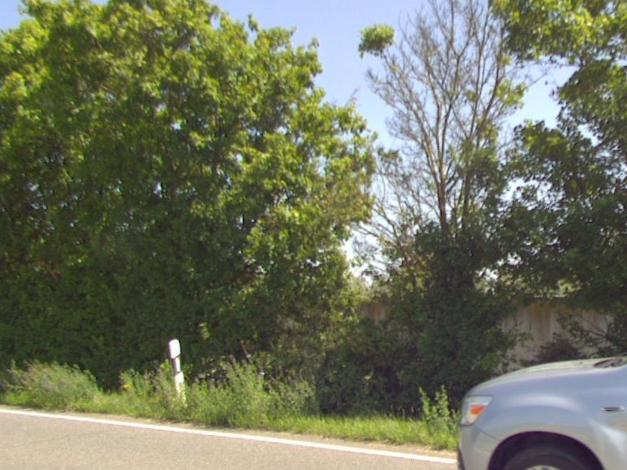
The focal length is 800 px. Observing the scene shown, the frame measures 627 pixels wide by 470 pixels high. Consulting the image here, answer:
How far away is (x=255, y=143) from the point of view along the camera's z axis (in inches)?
550

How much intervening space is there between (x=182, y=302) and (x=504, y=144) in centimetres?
631

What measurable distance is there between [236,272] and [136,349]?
2407 millimetres

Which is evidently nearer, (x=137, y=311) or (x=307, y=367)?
(x=307, y=367)

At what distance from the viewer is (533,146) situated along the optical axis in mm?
9973

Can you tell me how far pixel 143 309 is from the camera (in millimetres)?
14563

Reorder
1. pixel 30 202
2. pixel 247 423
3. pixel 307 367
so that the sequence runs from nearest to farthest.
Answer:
pixel 247 423 → pixel 307 367 → pixel 30 202

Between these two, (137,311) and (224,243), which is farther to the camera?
(137,311)

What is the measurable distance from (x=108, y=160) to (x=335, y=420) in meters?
9.90

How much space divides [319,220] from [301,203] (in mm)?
1532

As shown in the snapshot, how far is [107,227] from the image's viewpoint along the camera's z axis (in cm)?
1573

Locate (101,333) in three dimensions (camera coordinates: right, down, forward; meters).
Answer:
(-3.89, 1.81, 15.23)

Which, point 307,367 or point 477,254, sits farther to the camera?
point 307,367

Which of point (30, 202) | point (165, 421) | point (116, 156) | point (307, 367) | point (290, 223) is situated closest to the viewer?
point (165, 421)

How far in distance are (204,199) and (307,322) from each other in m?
2.67

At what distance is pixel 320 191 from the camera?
43.1ft

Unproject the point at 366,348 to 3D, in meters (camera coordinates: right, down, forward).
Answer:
(0.74, 1.53, 10.99)

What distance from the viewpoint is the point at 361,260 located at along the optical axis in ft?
38.5

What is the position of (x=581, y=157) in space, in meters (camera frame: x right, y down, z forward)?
(3.35, -0.95, 9.75)

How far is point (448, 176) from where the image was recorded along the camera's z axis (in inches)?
420

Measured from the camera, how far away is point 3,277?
17447mm

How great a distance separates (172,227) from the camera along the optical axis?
1407cm

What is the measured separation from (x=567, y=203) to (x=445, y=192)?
2.30 metres
